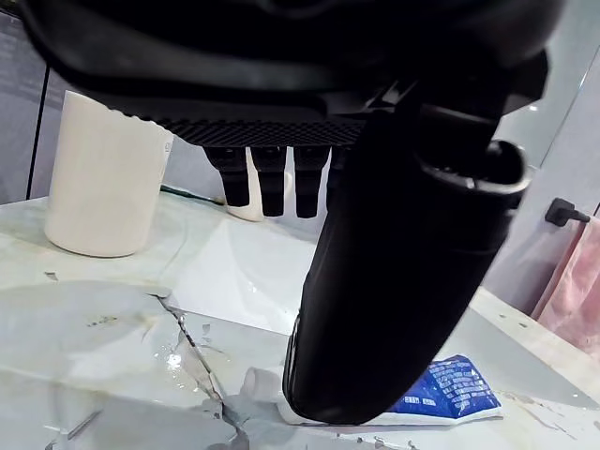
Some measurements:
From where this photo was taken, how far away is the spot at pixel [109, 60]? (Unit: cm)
about 4.1 cm
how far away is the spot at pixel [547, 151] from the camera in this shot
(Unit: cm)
about 64.8 cm
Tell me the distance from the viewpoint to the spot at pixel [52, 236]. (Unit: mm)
about 206 mm
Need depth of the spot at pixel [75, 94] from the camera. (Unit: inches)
about 7.4 in
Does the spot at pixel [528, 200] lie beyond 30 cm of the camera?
yes
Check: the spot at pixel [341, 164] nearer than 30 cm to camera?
yes
